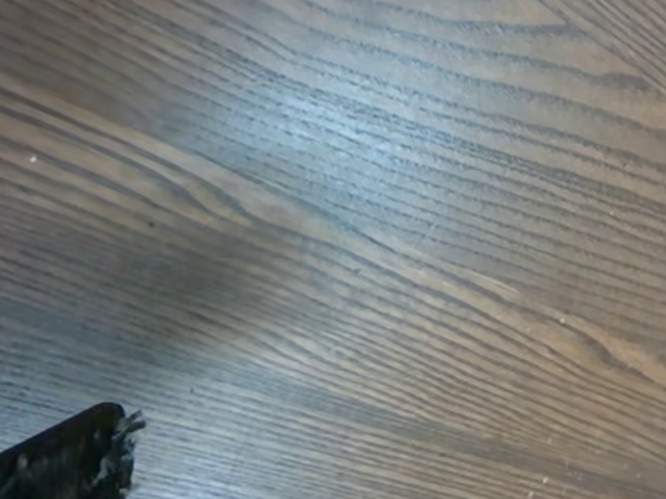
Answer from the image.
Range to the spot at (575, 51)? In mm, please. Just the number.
244
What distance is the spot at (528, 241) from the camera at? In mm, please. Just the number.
257
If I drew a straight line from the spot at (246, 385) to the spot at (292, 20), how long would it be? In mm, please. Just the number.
144
